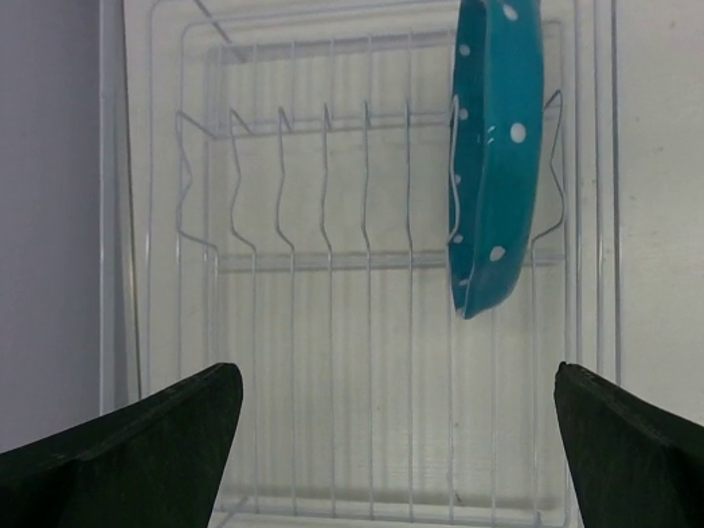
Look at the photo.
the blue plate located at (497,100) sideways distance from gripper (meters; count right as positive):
0.04
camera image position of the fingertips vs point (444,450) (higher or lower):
higher
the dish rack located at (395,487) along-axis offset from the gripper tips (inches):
3
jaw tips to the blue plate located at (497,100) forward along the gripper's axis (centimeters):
11
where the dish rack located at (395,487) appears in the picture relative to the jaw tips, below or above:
below
